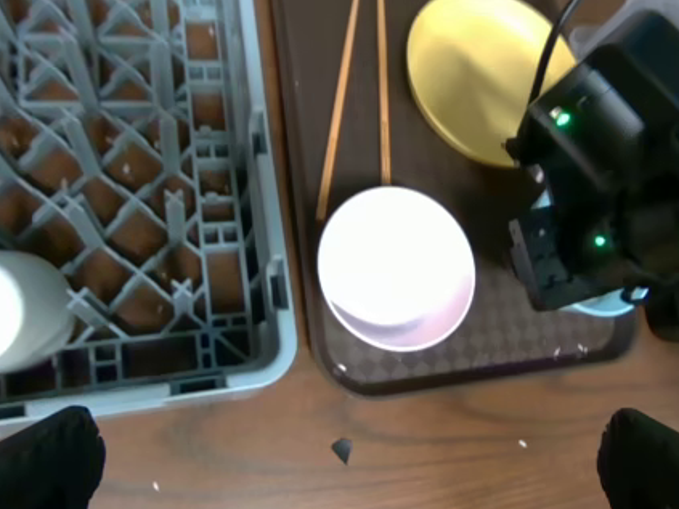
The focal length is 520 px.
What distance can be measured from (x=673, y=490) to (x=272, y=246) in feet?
0.804

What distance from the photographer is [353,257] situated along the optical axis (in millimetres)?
400

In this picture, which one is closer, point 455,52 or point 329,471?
point 329,471

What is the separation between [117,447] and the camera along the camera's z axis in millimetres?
341

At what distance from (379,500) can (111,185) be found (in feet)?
0.967

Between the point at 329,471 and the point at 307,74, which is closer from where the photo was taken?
the point at 329,471

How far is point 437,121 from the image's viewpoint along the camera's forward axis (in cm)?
45.6

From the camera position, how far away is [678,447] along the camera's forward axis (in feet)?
0.246

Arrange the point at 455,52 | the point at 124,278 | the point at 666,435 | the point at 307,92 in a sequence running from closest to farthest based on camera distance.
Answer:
the point at 666,435 → the point at 124,278 → the point at 307,92 → the point at 455,52

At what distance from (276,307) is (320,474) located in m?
0.149

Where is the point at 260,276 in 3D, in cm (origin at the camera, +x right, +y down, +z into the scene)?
(-5.0, 1.4, 33.1)

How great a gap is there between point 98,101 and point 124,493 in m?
0.270

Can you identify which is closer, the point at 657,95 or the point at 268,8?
the point at 657,95

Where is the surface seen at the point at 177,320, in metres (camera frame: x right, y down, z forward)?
(-0.111, 0.045, 0.357)

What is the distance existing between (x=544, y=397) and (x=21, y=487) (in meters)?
0.425

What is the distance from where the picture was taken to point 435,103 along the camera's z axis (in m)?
0.471

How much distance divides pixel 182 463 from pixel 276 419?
0.225 ft

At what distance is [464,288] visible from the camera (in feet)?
1.274

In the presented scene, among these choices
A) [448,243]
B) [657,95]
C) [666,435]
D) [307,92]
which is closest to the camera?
[666,435]

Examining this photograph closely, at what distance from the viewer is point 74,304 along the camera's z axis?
319 millimetres

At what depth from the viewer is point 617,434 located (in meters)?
0.090

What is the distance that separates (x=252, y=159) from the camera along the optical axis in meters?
0.327

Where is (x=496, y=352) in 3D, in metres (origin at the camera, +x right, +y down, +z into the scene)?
(0.129, 0.080, 0.428)
